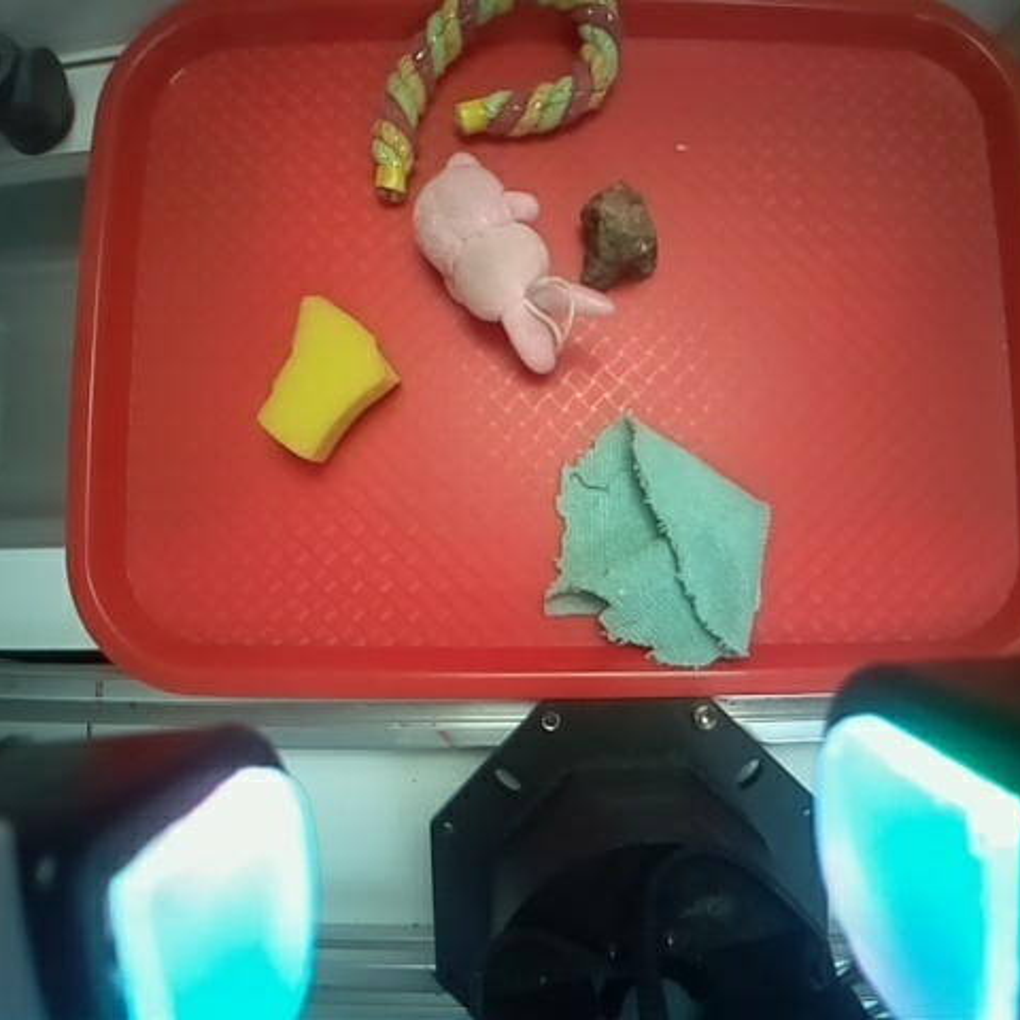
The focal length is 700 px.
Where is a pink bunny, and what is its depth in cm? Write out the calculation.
Position in the image: (474, 239)
Edges: (460, 303), (534, 233)
Size in pixels = √((534 − 460)² + (303 − 233)²) = 102 px
Real size ≈ 3.7 cm
Distance from the camera = focal length × real size / size in pixels = 700 × 3.7 / 102 = 25.4 cm
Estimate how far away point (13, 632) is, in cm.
28.1
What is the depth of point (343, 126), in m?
0.291
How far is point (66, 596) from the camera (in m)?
0.283
